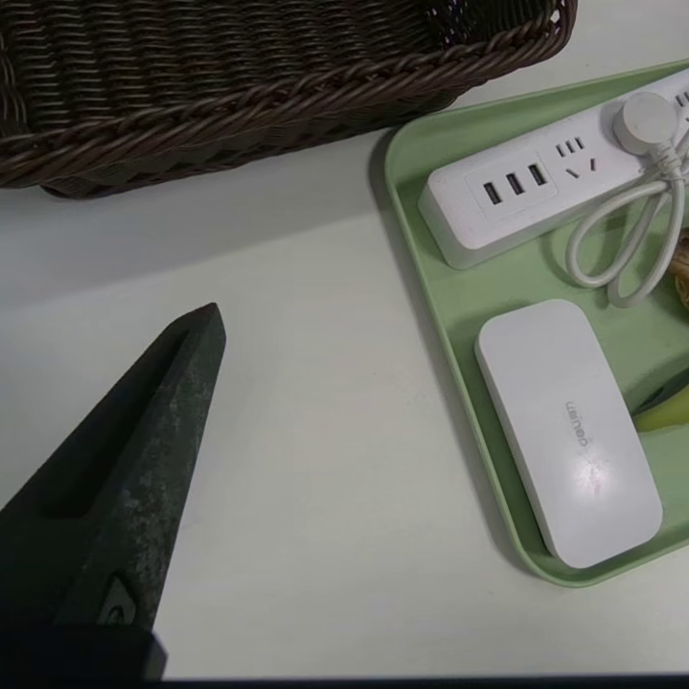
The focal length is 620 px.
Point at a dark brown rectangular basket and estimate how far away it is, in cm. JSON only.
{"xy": [86, 98], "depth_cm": 32.5}
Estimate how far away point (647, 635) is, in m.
0.316
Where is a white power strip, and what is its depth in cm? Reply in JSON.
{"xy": [520, 187], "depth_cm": 32.8}
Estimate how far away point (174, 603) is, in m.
0.290
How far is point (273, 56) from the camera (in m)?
0.349
